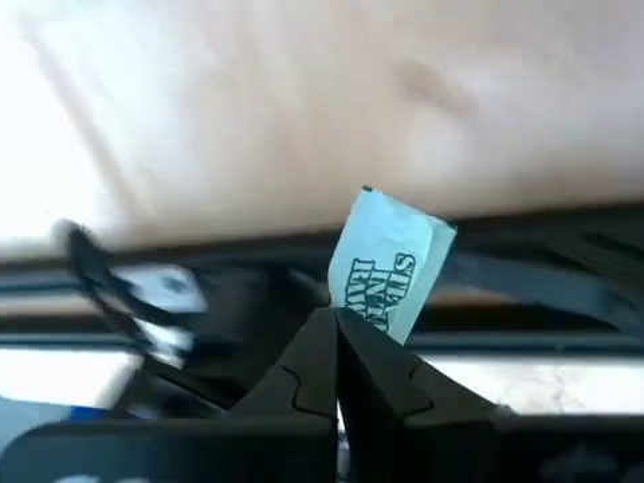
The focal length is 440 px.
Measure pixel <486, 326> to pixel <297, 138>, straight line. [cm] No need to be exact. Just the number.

14

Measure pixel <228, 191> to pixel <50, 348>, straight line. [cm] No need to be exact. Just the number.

23

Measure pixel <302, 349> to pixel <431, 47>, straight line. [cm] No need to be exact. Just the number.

13

